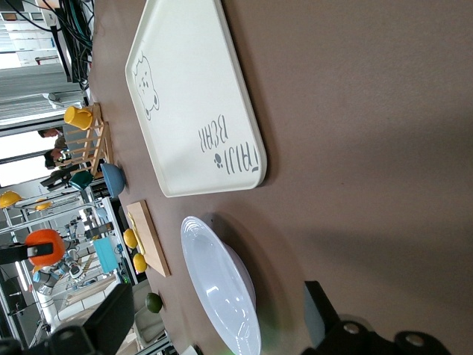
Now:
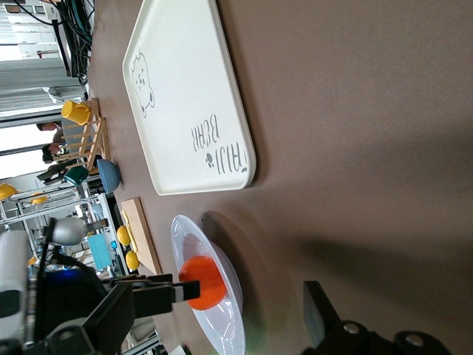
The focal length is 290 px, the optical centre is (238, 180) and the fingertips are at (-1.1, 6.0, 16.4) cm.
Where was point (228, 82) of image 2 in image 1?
[236, 82]
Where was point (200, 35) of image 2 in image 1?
[205, 36]
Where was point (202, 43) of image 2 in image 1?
[208, 44]
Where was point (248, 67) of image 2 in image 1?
[256, 67]
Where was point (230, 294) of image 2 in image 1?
[244, 294]
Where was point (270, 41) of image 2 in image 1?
[279, 40]
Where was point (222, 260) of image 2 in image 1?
[234, 260]
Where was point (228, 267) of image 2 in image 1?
[240, 267]
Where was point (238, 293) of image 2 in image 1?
[251, 292]
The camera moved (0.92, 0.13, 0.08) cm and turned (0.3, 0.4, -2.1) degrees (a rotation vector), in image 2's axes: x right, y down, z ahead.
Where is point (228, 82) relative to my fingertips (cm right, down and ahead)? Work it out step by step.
Same point in image 1: (236, 82)
Lens distortion: small
Corrected for the turn = (236, 82) rotated by (-0.3, -0.4, 2.1) degrees = (238, 84)
Shift in x = 238 - 228 = 10 px
Pixels from centre = 238 - 238 = 0 px
Depth = (focal length * move right - pixels from centre * move ahead) / shift = (290 * 0.92 - 0 * 0.08) / 10 = (266.8 - 0) / 10 = 266.8 / 10 = 26.7 cm
Right of the camera = (x - centre x) * depth / focal length = (228 - 238) * 26.7 / 290 = -0.9 cm
Down from the camera = (y - centre y) * depth / focal length = (82 - 180) * 26.7 / 290 = -9.0 cm
From the fingertips = (right, down, depth) - fingertips = (-0.9, -9.0, 26.7) - (-1.1, 6.0, 16.4) = (0.2, -15.0, 10.3) cm
Is that point where the fingertips would close? no
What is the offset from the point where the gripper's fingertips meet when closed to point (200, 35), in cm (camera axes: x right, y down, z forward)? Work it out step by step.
Same point in image 1: (205, 36)
Lens distortion: small
Corrected for the turn = (205, 36) rotated by (-0.3, -0.4, 2.1) degrees = (208, 37)
Shift in x = 208 - 200 = 8 px, too small to triangulate
Depth ~ 29.9 cm
Right of the camera ~ -4.0 cm
Down from the camera ~ -15.1 cm
From the fingertips = (right, down, depth) - fingertips = (-4.0, -15.1, 29.9) - (-1.1, 6.0, 16.4) = (-2.9, -21.1, 13.5) cm
Is that point where the fingertips would close? no
